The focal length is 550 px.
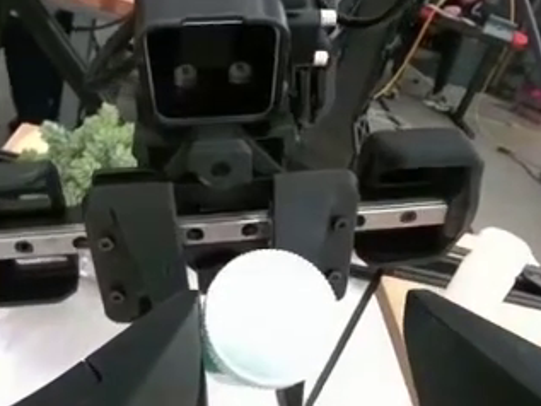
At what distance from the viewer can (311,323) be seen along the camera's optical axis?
0.343 feet

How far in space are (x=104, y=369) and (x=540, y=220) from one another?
3635mm

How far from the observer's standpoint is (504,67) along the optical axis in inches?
173.57

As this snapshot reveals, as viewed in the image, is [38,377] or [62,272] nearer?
[62,272]

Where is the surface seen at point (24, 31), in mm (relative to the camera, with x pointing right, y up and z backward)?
(-231, 161, -521)

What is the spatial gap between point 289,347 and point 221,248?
0.333ft

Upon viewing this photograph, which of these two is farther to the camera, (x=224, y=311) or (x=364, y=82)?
(x=364, y=82)

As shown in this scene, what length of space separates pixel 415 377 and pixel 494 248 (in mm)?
258

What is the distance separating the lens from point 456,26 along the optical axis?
3858 mm

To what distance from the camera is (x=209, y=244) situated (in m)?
0.20

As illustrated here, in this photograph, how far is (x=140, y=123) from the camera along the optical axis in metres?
0.19

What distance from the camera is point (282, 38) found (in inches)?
6.96

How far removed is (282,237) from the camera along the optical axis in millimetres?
185

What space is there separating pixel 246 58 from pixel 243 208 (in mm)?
52

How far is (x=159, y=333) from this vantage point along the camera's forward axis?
0.270 feet

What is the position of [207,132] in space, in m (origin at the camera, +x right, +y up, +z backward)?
(-0.022, 0.024, -0.191)

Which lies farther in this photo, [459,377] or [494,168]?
[494,168]

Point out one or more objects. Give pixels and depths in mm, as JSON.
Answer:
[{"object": "white cap", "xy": [267, 318], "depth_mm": 104}]
